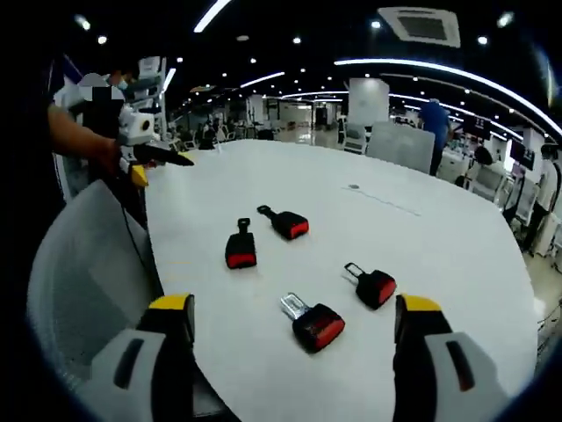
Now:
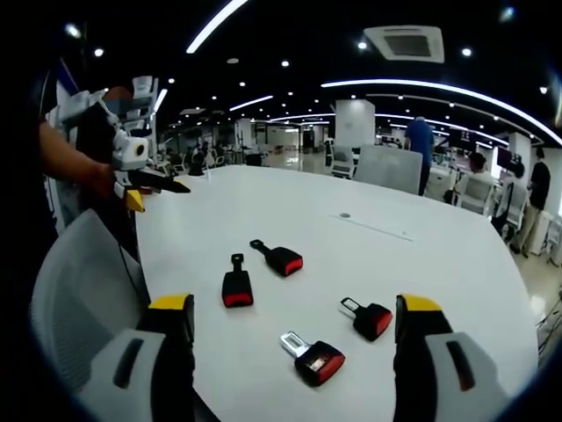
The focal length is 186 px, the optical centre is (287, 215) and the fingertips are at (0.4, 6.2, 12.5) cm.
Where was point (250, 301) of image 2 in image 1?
[254, 262]
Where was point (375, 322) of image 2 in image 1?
[378, 289]
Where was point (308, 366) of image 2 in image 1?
[307, 330]
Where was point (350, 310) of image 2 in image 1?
[354, 276]
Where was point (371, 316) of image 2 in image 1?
[375, 282]
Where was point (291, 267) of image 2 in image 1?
[296, 231]
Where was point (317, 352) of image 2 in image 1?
[316, 316]
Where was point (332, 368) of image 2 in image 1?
[331, 334]
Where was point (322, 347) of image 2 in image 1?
[322, 311]
